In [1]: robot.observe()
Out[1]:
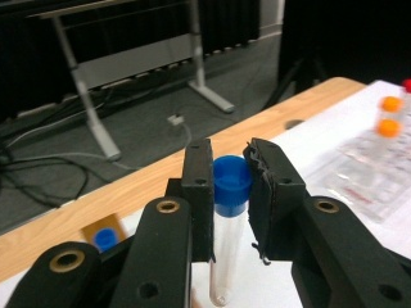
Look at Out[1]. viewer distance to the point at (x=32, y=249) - 0.37 m
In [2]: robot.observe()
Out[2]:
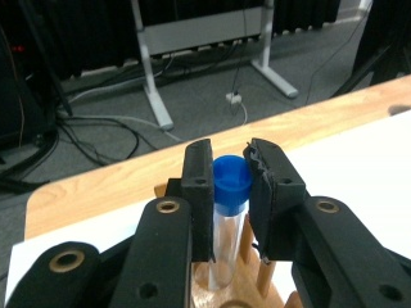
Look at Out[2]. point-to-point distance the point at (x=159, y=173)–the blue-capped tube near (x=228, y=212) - 0.28 m
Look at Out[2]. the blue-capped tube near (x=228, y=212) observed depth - 0.10 m
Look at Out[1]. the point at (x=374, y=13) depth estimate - 1.10 m
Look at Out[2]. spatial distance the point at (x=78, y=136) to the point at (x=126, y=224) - 1.30 m
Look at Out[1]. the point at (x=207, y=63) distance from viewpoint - 2.35 m
